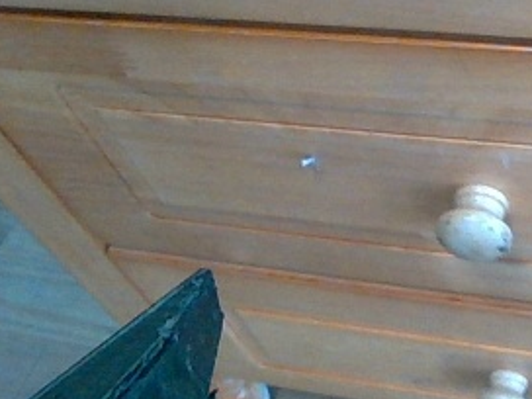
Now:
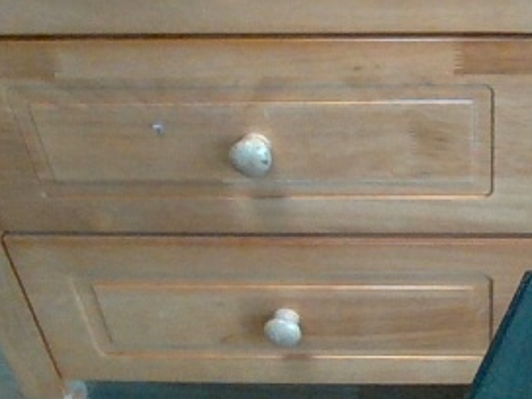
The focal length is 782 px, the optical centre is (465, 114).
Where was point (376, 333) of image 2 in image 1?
out of view
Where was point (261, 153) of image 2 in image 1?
[494, 236]
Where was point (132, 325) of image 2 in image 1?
[293, 350]
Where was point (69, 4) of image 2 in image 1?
out of view
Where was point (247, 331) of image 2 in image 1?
[450, 379]
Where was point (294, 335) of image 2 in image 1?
out of view
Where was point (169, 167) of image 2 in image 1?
[332, 208]
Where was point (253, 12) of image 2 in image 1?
out of view
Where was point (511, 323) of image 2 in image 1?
on the gripper
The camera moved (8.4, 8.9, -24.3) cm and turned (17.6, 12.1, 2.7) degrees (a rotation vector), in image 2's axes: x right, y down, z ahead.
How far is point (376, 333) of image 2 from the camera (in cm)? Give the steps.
In image 1: out of view, so can't triangulate
Depth by eye ≈ 56.7 cm
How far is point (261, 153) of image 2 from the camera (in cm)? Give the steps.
In image 1: (494, 236)
Lens distortion: small
Corrected for the turn = (494, 236) rotated by (-17.6, -12.1, -2.7) degrees = (333, 511)
Shift in y = 511 − 153 = 358 px
Pixels from centre = 511 − 114 = 397 px
Depth = (focal length × move down − pixels from centre × move ahead) / shift = (782 × 8.9 − 397 × (-24.3)) / 358 = (6959.8 − (-9647.1)) / 358 = 16606.9 / 358 = 46.4 cm
